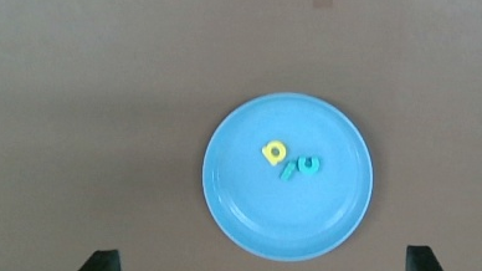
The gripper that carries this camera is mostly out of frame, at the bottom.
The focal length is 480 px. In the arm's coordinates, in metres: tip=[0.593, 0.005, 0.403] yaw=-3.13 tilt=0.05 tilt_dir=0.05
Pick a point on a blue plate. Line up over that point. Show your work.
Blue plate: at (256, 215)
Where the gripper would land: (306, 100)
Gap right in the image ≈ -0.064 m
Gap up in the image ≈ -0.140 m
Image right, in the arm's axes = (cos(yaw), sin(yaw)) = (cos(-3.13), sin(-3.13)) = (-1.000, -0.012)
Image up, in the arm's axes = (-sin(yaw), cos(yaw)) = (0.012, -1.000)
Move = gap right × image right + gap up × image up = -0.064 × (-1.000, -0.012) + (-0.140) × (0.012, -1.000) = (0.062, 0.141) m
Target = tip + move = (0.593, 0.005) + (0.062, 0.141) = (0.655, 0.146) m
Length of the move = √(0.062² + 0.141²) = 0.154 m
Already lined up (within 0.02 m)? 0.154 ≥ 0.02, so no
